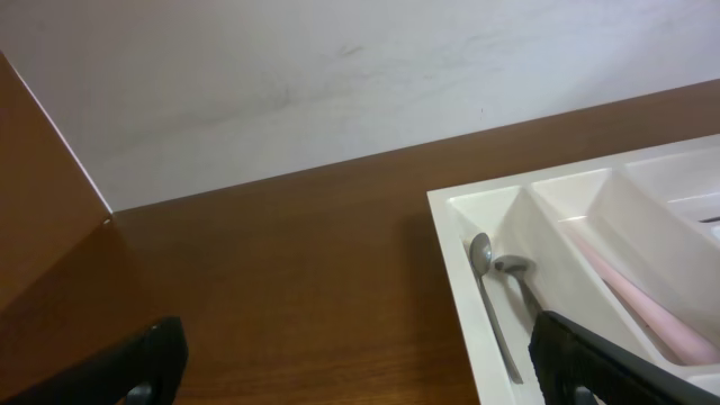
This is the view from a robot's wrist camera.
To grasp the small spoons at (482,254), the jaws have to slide right.
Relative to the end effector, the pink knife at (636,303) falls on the right.
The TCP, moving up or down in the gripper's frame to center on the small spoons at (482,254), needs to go 112 millimeters down.
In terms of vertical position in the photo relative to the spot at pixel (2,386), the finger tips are further up.
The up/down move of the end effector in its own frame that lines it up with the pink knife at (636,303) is 108 millimeters down.
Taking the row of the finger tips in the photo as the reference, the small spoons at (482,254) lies above it.
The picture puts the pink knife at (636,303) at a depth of 262 millimeters.
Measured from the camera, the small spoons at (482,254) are 325 millimeters away.
